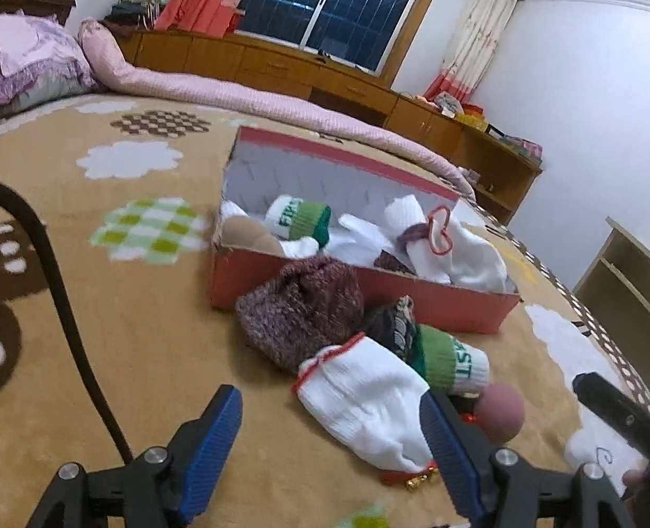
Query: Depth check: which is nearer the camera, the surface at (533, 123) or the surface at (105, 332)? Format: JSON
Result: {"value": "surface at (105, 332)"}
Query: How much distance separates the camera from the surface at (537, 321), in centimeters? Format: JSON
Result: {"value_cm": 37.2}
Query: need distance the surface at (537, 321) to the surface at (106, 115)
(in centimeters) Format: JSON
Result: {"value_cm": 91.0}
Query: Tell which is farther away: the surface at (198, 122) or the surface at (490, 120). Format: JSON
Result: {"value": "surface at (490, 120)"}
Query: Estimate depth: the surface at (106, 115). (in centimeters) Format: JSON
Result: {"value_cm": 54.8}
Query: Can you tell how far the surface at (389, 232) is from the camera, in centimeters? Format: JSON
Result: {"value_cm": 30.0}
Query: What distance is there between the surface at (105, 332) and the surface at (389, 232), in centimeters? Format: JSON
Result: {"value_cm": 24.8}
